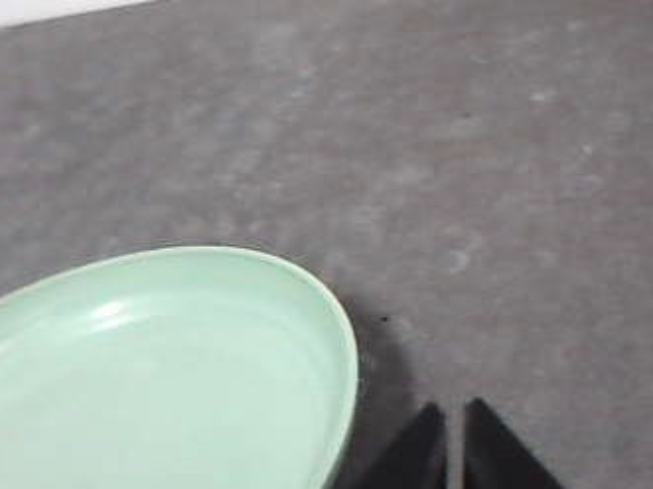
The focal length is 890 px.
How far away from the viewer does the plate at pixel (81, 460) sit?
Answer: 32.4 centimetres
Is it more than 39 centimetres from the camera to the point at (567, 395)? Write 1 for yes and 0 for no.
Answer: 0
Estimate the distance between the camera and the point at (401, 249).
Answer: 37.4 centimetres
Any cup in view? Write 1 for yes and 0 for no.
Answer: 0
